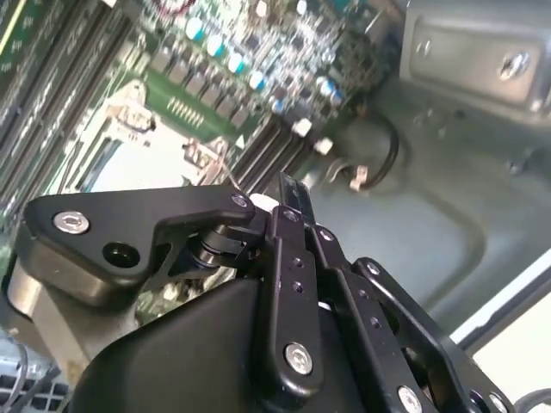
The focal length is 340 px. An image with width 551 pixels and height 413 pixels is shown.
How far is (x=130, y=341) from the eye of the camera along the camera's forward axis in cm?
5.9

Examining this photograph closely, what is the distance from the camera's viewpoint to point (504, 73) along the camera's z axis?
11.3cm

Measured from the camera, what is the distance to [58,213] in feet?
0.222

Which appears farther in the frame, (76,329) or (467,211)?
(467,211)

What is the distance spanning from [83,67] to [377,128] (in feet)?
0.532

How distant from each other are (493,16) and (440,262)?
93mm

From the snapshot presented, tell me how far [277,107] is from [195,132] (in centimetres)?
5.1

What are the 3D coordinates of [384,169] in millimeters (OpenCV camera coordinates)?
(58, -20, 180)

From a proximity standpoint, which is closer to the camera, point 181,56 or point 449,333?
point 449,333

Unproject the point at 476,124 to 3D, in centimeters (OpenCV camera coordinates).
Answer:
(8.6, -3.5, 14.4)

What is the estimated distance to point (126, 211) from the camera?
7.9cm

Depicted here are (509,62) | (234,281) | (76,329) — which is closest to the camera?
(76,329)

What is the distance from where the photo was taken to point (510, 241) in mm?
120

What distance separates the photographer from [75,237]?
65mm

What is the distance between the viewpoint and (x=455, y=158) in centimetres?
15.5

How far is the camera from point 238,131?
0.209 m

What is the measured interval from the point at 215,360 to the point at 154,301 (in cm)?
21.7

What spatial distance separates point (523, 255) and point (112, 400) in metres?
0.125

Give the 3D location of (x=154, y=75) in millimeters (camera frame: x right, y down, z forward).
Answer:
(-64, -70, 181)

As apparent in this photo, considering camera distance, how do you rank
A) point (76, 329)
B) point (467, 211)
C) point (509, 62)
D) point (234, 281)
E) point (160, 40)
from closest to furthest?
1. point (76, 329)
2. point (234, 281)
3. point (509, 62)
4. point (467, 211)
5. point (160, 40)

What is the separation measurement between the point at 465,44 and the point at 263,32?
0.104 m

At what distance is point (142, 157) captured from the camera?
19.4cm

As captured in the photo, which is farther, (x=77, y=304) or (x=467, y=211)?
(x=467, y=211)
